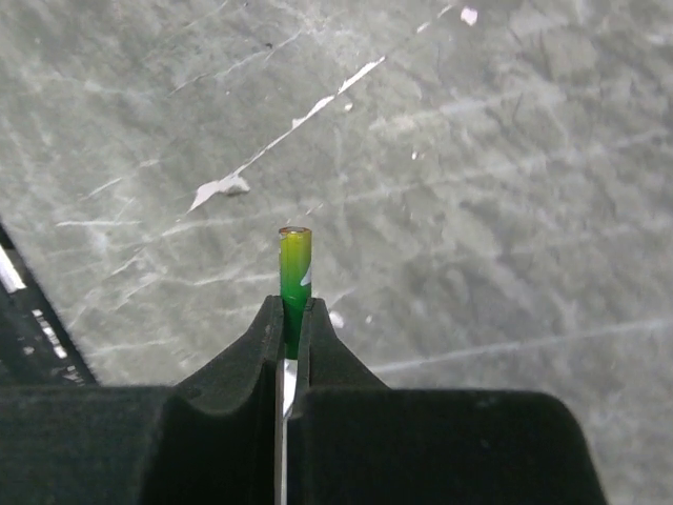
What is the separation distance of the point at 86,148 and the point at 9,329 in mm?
116

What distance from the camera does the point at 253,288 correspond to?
0.220 meters

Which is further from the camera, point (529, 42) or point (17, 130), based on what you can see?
point (17, 130)

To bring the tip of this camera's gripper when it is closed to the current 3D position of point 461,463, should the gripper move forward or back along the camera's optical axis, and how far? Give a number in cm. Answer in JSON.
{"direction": "back", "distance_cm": 11.8}

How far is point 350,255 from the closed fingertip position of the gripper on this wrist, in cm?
6.6

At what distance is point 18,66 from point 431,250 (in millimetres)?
238

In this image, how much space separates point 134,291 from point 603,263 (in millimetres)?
219

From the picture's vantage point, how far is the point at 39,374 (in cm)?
25.0

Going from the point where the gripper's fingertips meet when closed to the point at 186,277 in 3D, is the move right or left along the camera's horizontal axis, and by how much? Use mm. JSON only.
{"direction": "left", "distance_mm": 63}

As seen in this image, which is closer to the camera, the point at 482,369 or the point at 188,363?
the point at 482,369

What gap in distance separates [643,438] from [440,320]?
93 mm

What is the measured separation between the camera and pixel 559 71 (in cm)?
18.6

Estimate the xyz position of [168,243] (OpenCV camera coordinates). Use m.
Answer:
(-0.085, -0.005, 0.227)

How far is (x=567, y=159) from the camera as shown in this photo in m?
0.188

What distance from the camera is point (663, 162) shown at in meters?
0.182

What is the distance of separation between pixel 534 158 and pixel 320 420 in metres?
0.185

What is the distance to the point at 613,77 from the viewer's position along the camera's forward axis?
0.598 ft

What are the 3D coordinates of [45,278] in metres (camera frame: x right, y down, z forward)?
(-0.162, 0.014, 0.244)

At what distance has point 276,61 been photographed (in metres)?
0.208

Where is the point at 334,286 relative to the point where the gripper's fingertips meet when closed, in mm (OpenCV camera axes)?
(12, -2, 63)

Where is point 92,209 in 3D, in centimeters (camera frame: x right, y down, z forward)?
(-13.0, -2.3, 23.4)

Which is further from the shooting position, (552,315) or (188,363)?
(188,363)

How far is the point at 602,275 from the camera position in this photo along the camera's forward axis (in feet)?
0.622

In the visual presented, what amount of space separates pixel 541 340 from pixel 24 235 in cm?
26.9

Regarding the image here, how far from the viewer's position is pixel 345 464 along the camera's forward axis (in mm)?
30
